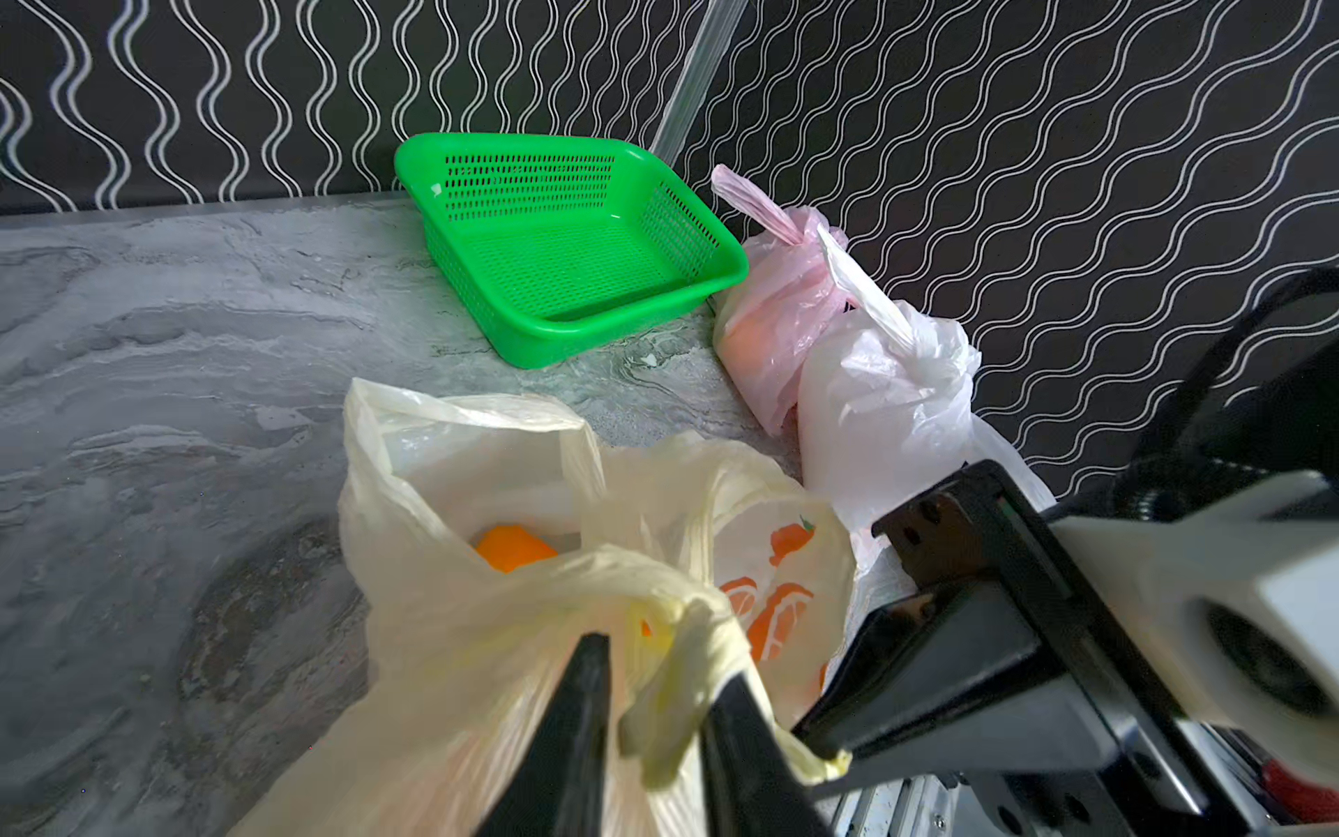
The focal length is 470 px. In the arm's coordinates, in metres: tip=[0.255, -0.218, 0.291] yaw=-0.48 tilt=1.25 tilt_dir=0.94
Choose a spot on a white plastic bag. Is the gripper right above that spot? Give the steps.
White plastic bag: at (890, 428)
Where the gripper would land: (660, 660)
Gap right in the picture: about 0.297 m
Gap up in the picture: about 0.250 m
Picture right, in the arm's axes = (cos(yaw), sin(yaw)) = (cos(-0.48), sin(-0.48)) = (0.887, -0.462)
Picture up, in the arm's axes = (-sin(yaw), cos(yaw)) = (0.462, 0.887)
Move = gap right * picture right + gap up * picture up = 0.297 * (0.887, -0.462) + 0.250 * (0.462, 0.887) = (0.379, 0.085) m
Goal = tip + move = (0.255, -0.218) + (0.379, 0.085) = (0.634, -0.133) m
Distance to move = sqrt(0.379^2 + 0.085^2) = 0.388 m
Lined up (within 0.02 m)? 0.388 >= 0.02, so no
